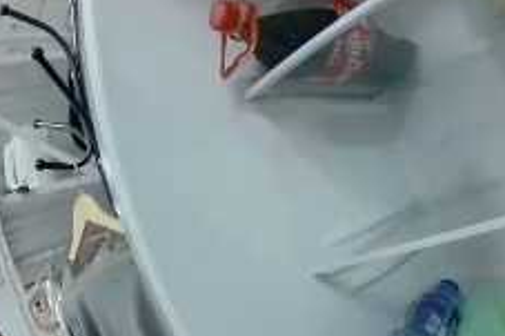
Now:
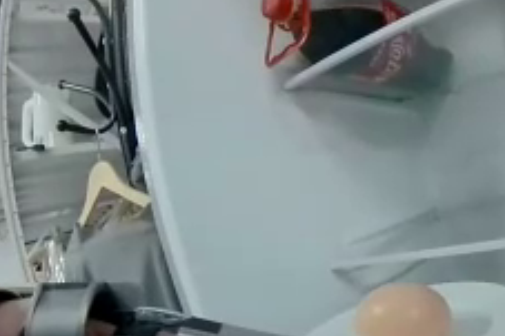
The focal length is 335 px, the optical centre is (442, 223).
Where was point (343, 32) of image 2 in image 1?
[297, 34]
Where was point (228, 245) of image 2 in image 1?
[203, 263]
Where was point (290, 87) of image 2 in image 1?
[251, 97]
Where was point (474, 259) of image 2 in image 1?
[464, 246]
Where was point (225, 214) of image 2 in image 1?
[197, 232]
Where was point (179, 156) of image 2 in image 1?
[144, 180]
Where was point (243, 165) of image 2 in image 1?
[211, 181]
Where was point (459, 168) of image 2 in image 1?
[437, 158]
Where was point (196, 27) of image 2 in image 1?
[149, 50]
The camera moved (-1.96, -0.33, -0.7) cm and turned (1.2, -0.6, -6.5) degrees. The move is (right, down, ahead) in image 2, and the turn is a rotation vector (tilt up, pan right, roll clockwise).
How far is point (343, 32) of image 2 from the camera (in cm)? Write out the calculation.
Same point in image 1: (297, 34)
Lens distortion: too large to triangulate
Depth ≈ 30.4 cm
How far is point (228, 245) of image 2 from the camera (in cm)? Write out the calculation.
Same point in image 1: (203, 263)
Lens distortion: too large to triangulate
Depth ≈ 25.2 cm
